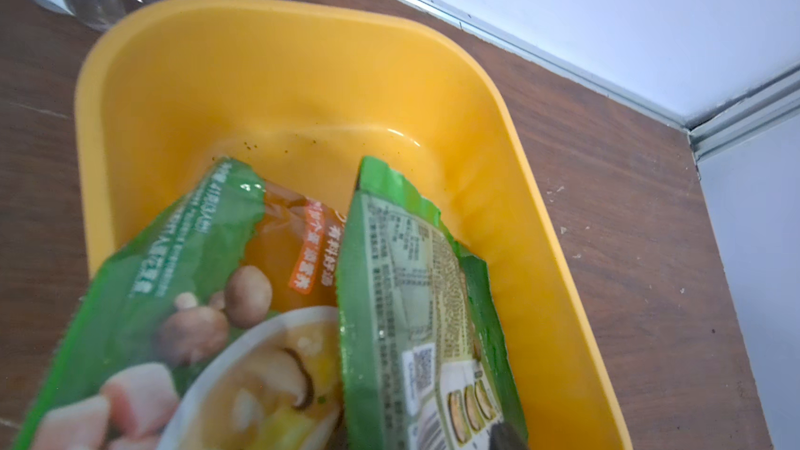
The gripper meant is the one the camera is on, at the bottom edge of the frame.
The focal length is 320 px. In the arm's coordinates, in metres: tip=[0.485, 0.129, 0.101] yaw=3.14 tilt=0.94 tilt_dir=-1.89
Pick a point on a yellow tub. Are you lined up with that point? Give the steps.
Yellow tub: at (292, 64)
Going straight down, the gripper lands at: (356, 416)
Offset right in the image ~ -0.056 m
Offset up in the image ~ 0.151 m
Image right, in the arm's axes = (cos(yaw), sin(yaw)) = (cos(3.14), sin(3.14)) = (-1.000, 0.002)
Image up, in the arm's axes = (-sin(yaw), cos(yaw)) = (-0.002, -1.000)
Move = offset right * image right + offset up * image up = -0.056 * (-1.000, 0.002) + 0.151 * (-0.002, -1.000) = (0.056, -0.151) m
New position = tip + move = (0.485, 0.129) + (0.056, -0.151) = (0.541, -0.022) m
Length of the move = sqrt(0.056**2 + (-0.151)**2) = 0.161 m
Lined up (within 0.02 m)? 0.161 >= 0.02, so no
